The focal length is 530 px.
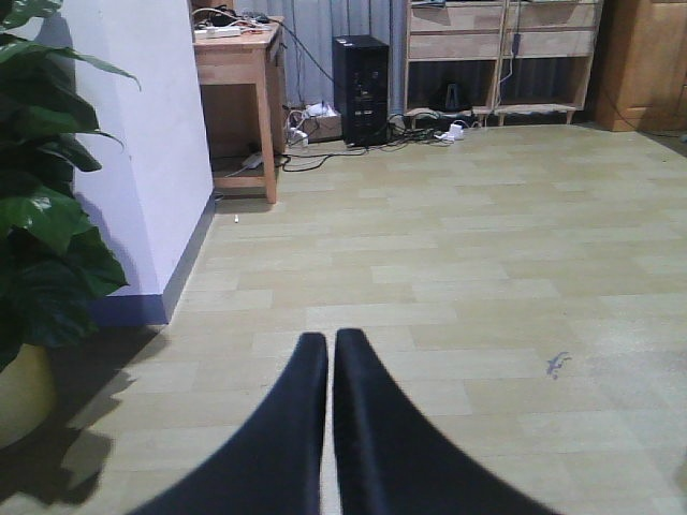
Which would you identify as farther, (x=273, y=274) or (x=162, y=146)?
(x=273, y=274)

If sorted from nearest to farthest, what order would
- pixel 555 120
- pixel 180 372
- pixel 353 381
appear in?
pixel 353 381, pixel 180 372, pixel 555 120

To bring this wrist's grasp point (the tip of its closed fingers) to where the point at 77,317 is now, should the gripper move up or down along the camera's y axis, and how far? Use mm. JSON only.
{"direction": "down", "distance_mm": 142}

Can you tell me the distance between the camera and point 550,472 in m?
1.149

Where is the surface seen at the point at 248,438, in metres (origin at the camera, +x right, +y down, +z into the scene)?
(-0.012, 0.029, 0.076)

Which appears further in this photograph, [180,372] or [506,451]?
[180,372]

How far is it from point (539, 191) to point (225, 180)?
149.4 centimetres

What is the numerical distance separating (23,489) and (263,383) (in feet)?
1.881

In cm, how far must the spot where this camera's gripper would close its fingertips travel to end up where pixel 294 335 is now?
150.2

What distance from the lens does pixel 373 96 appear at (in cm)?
310.4

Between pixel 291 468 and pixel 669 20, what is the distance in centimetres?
357.2

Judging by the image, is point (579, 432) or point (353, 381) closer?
point (353, 381)

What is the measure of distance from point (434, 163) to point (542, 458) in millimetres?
1986

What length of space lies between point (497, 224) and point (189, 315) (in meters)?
1.308

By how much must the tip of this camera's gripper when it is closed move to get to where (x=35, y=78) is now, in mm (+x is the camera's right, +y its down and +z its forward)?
(-567, -329, 889)

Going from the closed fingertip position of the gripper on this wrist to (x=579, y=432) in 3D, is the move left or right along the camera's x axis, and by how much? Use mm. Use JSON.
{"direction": "right", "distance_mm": 570}

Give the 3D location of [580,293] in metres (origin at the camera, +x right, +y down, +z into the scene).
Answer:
(0.813, 0.191, 1.761)

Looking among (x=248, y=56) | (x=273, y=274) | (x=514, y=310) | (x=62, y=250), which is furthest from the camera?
(x=248, y=56)

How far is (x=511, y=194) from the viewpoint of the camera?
2.520 m

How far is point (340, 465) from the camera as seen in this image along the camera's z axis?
0.101m

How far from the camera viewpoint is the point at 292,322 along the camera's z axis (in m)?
1.651

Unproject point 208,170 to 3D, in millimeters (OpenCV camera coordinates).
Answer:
(-554, -292, 2340)

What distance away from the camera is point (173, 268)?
174.3cm

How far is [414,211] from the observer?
2.385 meters

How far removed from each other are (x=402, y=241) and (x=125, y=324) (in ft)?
3.511

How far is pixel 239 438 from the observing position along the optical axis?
0.074 m

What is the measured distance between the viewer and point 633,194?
2479 millimetres
